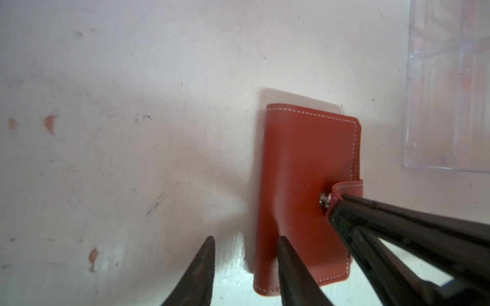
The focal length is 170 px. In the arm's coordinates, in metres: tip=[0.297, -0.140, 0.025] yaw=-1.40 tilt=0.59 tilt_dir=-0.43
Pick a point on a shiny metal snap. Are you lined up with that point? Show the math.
Shiny metal snap: pixel (324, 198)
Where the gripper would land: (238, 236)
Error right in the picture ~ 0.054 m
Error up in the picture ~ 0.021 m
Picture right, in the arm's axes = (cos(yaw), sin(yaw)) = (cos(-1.40), sin(-1.40)) = (0.170, -0.985)
Picture up, in the arm's axes = (-sin(yaw), cos(yaw)) = (0.985, 0.170)
Move = error right * picture right + error up * picture up = 0.054 * (0.170, -0.985) + 0.021 * (0.985, 0.170) = (0.030, -0.050) m
New position = tip + move = (0.297, -0.140) + (0.030, -0.050) = (0.327, -0.190) m
Distance to move = sqrt(0.030**2 + (-0.050)**2) = 0.058 m
Lined up (within 0.02 m)? 0.058 >= 0.02, so no
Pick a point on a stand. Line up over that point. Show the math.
Stand: pixel (448, 105)
Where the gripper would land: (238, 236)
Error right in the picture ~ 0.228 m
Error up in the picture ~ 0.095 m
Picture right, in the arm's axes = (cos(yaw), sin(yaw)) = (cos(-1.40), sin(-1.40)) = (0.170, -0.985)
Picture up, in the arm's axes = (-sin(yaw), cos(yaw)) = (0.985, 0.170)
Move = error right * picture right + error up * picture up = 0.228 * (0.170, -0.985) + 0.095 * (0.985, 0.170) = (0.132, -0.208) m
New position = tip + move = (0.297, -0.140) + (0.132, -0.208) = (0.429, -0.348) m
Distance to move = sqrt(0.132**2 + (-0.208)**2) = 0.246 m
Lined up to begin with (within 0.02 m)? 0.246 >= 0.02, so no
